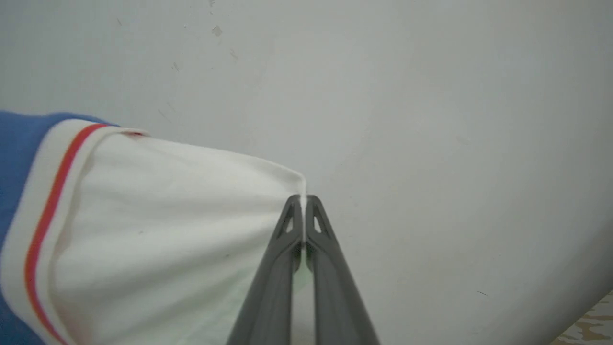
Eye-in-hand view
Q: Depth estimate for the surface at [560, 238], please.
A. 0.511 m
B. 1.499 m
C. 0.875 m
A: A
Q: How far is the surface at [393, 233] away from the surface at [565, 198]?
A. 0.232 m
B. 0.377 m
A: B
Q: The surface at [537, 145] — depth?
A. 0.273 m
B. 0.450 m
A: B
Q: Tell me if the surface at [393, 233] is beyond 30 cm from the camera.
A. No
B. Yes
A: B
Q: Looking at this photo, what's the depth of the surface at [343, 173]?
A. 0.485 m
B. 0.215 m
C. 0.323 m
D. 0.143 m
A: A
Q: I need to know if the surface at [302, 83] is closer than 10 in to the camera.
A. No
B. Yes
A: A
